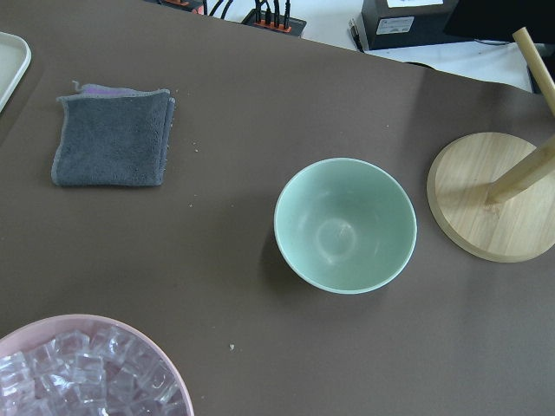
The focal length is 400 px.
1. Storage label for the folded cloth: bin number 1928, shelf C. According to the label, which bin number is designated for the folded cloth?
Bin number 1928
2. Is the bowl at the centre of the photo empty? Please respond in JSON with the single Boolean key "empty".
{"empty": true}
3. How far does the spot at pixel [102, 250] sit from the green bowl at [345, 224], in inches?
10.3
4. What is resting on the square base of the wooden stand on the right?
The base of the wooden stand is round, not square, and a wooden post rises from it.
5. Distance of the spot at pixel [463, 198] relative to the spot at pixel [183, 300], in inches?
12.5
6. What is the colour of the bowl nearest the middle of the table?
Pale green
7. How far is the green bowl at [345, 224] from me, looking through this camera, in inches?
16.8
